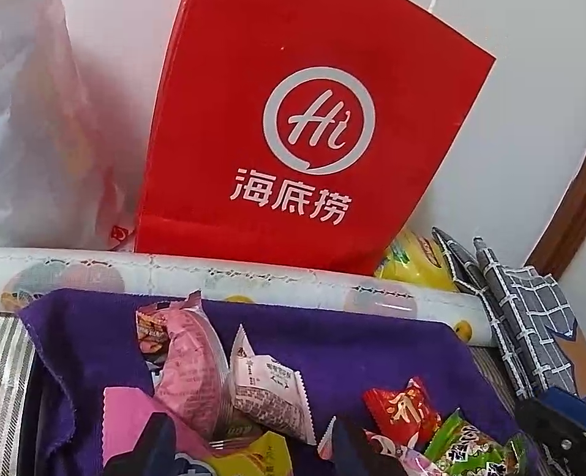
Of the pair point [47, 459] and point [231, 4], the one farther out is point [231, 4].
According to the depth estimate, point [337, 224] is 32 cm from the camera.
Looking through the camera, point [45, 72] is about 18 cm away.
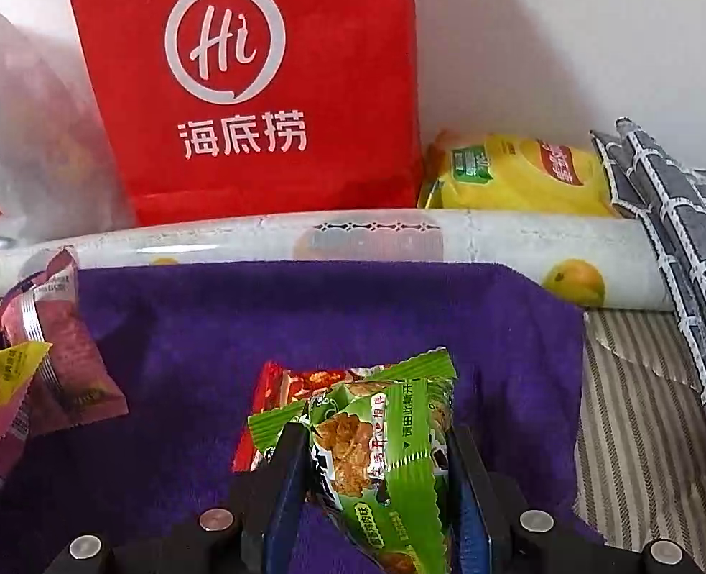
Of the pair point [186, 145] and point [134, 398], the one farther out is point [186, 145].
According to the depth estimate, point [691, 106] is 30 cm from the camera.
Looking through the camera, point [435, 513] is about 9 cm away.
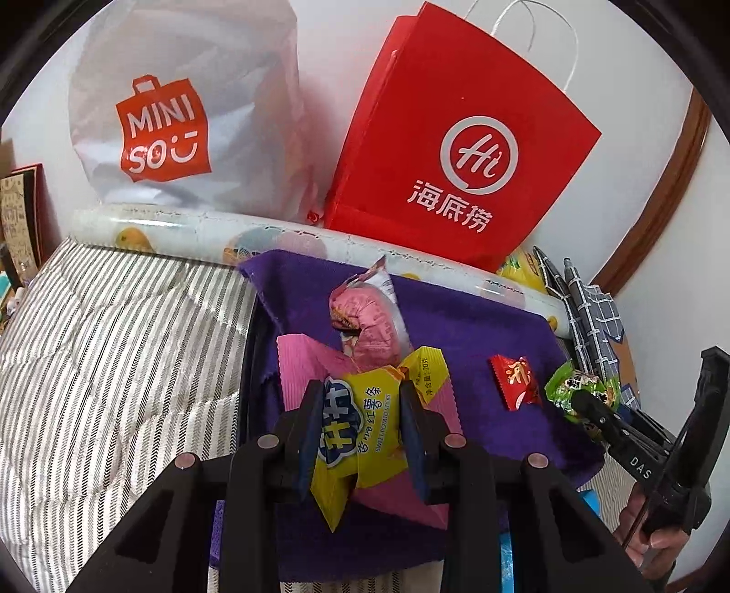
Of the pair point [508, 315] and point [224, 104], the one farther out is point [508, 315].
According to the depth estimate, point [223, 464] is 7 cm from the camera.
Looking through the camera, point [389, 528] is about 13 cm away.
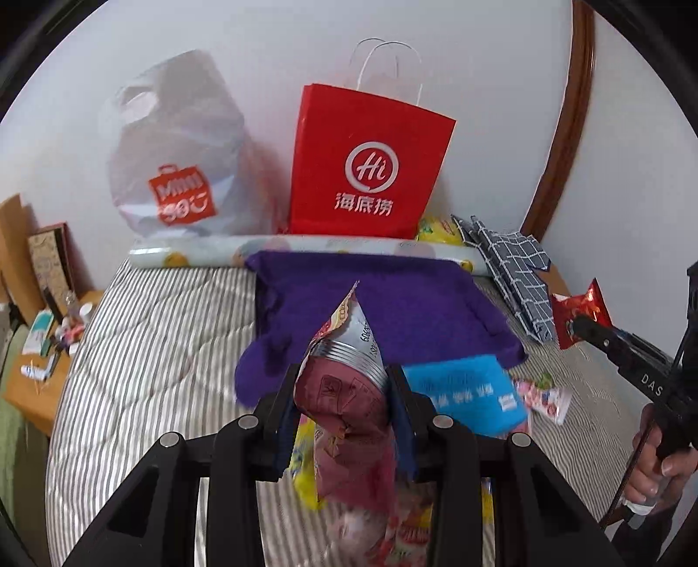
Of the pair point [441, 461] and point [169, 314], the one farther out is point [169, 314].
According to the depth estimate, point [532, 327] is 38 cm from the camera.
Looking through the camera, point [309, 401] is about 9 cm away.
